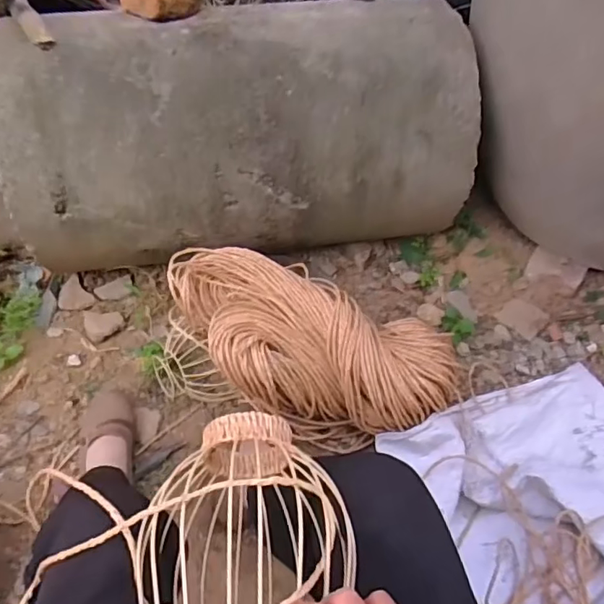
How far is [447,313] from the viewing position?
1166 millimetres

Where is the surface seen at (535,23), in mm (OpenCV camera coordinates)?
(387, -461, 867)

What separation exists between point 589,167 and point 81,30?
96.0 centimetres

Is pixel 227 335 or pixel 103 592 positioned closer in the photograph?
pixel 103 592

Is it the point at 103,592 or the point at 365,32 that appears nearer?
the point at 103,592

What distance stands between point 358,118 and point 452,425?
56.5 centimetres

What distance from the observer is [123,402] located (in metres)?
0.924

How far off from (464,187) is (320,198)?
29.6 cm

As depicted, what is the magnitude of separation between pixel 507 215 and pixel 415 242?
264mm

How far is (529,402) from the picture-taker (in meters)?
1.022

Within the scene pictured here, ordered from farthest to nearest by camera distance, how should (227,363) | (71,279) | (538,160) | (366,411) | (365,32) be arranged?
(71,279), (538,160), (365,32), (366,411), (227,363)

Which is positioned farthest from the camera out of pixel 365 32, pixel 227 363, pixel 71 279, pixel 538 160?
pixel 71 279

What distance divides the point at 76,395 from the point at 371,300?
2.154 feet

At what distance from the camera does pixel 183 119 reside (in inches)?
35.51

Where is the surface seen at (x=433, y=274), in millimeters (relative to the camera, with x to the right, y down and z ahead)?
(324, -68, 1287)

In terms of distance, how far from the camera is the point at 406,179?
3.365 feet

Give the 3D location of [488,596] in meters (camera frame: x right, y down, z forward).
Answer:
(0.276, 0.437, 0.778)

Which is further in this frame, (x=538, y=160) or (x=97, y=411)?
(x=538, y=160)

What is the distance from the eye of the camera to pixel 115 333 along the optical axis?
1119 mm

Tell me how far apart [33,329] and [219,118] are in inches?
24.03

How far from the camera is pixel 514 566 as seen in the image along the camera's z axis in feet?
2.730

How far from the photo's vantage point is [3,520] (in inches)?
32.25

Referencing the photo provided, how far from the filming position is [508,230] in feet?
4.619
